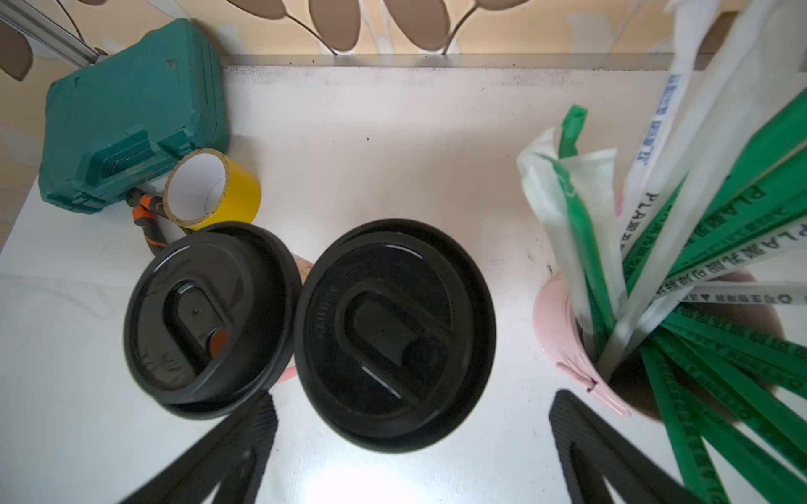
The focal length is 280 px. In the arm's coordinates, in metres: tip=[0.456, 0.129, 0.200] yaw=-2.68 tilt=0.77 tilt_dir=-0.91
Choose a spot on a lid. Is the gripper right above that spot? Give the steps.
Lid: at (396, 324)
Spot straight below the gripper: (415, 402)
Offset right in the picture ≈ -0.007 m
Offset up in the picture ≈ 0.026 m
Picture right, in the arm's axes = (cos(yaw), sin(yaw)) = (cos(-2.68), sin(-2.68)) = (-0.895, -0.445)
Picture up, in the arm's axes = (-sin(yaw), cos(yaw)) = (0.445, -0.895)
Move = offset right × picture right + offset up × picture up = -0.007 × (-0.895, -0.445) + 0.026 × (0.445, -0.895) = (0.018, -0.020) m
New position = tip + move = (0.456, 0.129) + (0.018, -0.020) = (0.474, 0.109) m
Length of the move = √(0.018² + (-0.020)²) = 0.027 m
Lined up (within 0.02 m)? 0.027 ≥ 0.02, so no
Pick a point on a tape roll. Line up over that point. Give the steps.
Tape roll: at (220, 202)
Spot straight below the gripper: (415, 402)
Offset right in the picture ≈ -0.240 m
Offset up in the picture ≈ 0.152 m
Picture right, in the arm's axes = (cos(yaw), sin(yaw)) = (cos(-2.68), sin(-2.68)) = (-0.895, -0.445)
Picture up, in the arm's axes = (-sin(yaw), cos(yaw)) = (0.445, -0.895)
Move = offset right × picture right + offset up × picture up = -0.240 × (-0.895, -0.445) + 0.152 × (0.445, -0.895) = (0.282, -0.029) m
New position = tip + move = (0.456, 0.129) + (0.282, -0.029) = (0.738, 0.100) m
Length of the move = √(0.282² + (-0.029)²) = 0.283 m
Already lined up (within 0.02 m)? 0.283 ≥ 0.02, so no
